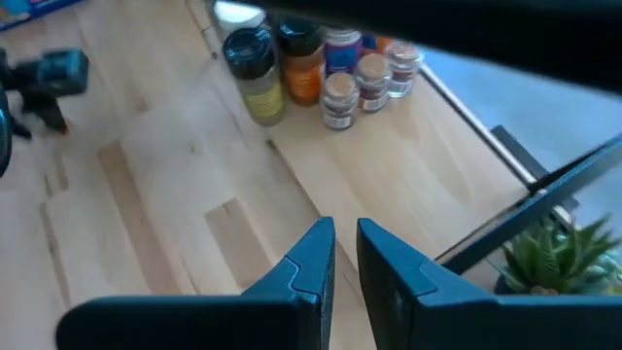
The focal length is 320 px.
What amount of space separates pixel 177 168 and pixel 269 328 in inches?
15.97

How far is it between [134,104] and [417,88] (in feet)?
1.26

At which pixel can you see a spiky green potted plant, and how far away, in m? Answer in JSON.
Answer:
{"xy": [564, 257], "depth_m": 0.256}

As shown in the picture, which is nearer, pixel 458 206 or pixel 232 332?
pixel 232 332

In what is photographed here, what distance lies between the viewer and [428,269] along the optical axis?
6.8cm

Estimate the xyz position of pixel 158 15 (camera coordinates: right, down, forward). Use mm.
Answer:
(-254, -262, 505)

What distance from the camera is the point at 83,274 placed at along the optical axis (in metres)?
0.36

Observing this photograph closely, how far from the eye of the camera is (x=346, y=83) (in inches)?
12.44

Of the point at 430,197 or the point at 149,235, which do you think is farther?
the point at 149,235

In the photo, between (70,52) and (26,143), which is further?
(26,143)

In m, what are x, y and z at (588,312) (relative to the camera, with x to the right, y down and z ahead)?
(0.030, 0.015, 0.035)

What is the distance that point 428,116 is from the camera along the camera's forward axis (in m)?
0.36

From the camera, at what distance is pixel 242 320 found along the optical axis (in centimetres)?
3.5

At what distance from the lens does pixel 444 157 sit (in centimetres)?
34.5

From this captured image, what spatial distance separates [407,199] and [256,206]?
175mm

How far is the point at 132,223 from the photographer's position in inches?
14.88

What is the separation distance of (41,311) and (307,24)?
41.5 centimetres

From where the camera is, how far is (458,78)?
4.535 ft
